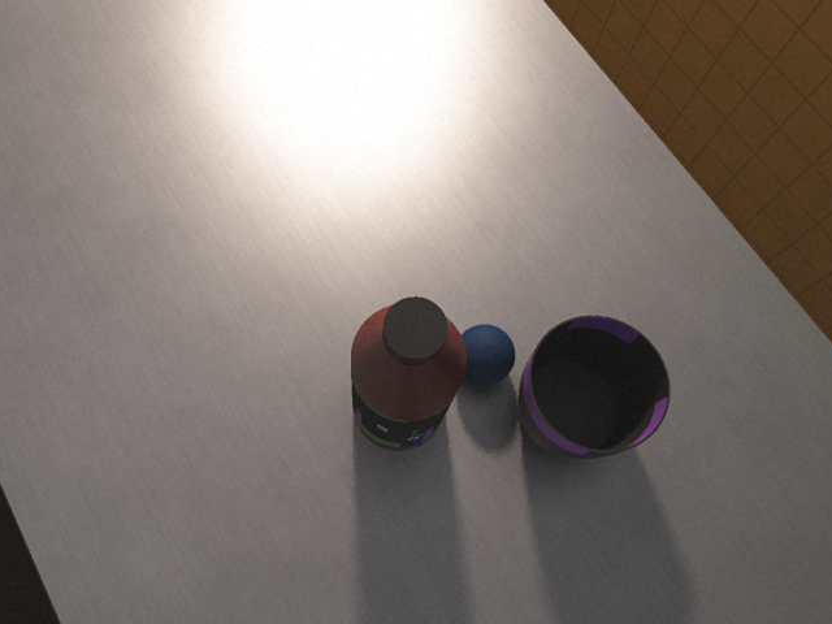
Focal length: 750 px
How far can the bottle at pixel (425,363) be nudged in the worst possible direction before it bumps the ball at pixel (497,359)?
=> 0.5 inches.
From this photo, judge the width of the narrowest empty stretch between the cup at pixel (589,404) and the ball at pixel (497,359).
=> 0.3 inches.
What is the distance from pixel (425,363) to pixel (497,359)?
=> 5.2 inches.
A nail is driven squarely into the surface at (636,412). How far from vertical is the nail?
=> 82 degrees.
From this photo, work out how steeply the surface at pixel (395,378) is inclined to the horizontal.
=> 62 degrees.
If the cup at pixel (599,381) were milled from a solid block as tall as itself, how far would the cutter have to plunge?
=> 2.6 inches.
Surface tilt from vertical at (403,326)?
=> 90 degrees.
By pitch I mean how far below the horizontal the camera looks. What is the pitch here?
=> 70 degrees.
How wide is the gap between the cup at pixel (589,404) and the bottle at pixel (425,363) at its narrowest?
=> 1.6 inches.
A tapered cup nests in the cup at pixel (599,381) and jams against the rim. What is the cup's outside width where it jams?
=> 3.1 inches.
